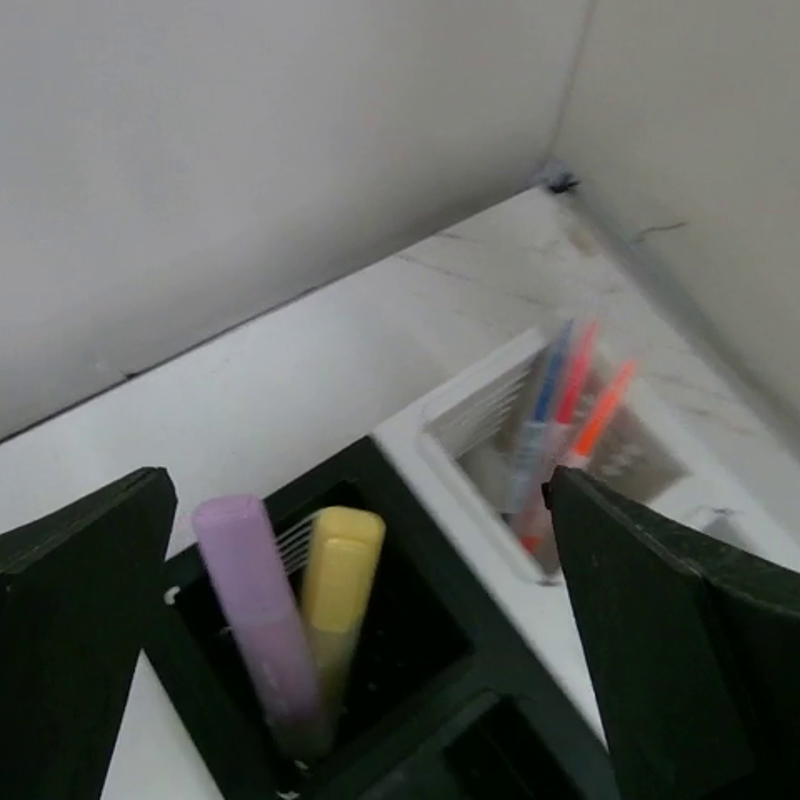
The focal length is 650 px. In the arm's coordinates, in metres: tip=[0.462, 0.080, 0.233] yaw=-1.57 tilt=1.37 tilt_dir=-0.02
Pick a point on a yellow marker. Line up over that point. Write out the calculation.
Yellow marker: at (345, 534)
Where the gripper would land: (347, 571)
Gap right in the picture ≈ -0.001 m
Gap up in the picture ≈ 0.012 m
Picture right, in the arm's axes = (cos(yaw), sin(yaw)) = (cos(-1.57), sin(-1.57)) = (0.001, -1.000)
Picture up, in the arm's axes = (-sin(yaw), cos(yaw)) = (1.000, 0.001)
Move = gap right × picture right + gap up × picture up = -0.001 × (0.001, -1.000) + 0.012 × (1.000, 0.001) = (0.012, 0.001) m
New position = tip + move = (0.462, 0.080) + (0.012, 0.001) = (0.474, 0.081) m
Length of the move = √(0.012² + 0.001²) = 0.012 m
Lined up before moving (within 0.02 m)? 0.012 < 0.02, so yes
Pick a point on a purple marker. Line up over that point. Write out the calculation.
Purple marker: at (235, 537)
Where the gripper would land: (347, 571)
Gap right in the picture ≈ -0.036 m
Gap up in the picture ≈ 0.005 m
Picture right, in the arm's axes = (cos(yaw), sin(yaw)) = (cos(-1.57), sin(-1.57)) = (0.001, -1.000)
Picture up, in the arm's axes = (-sin(yaw), cos(yaw)) = (1.000, 0.001)
Move = gap right × picture right + gap up × picture up = -0.036 × (0.001, -1.000) + 0.005 × (1.000, 0.001) = (0.005, 0.036) m
New position = tip + move = (0.462, 0.080) + (0.005, 0.036) = (0.467, 0.116) m
Length of the move = √(0.005² + 0.036²) = 0.036 m
Lined up before moving (within 0.02 m)? 0.036 ≥ 0.02, so no
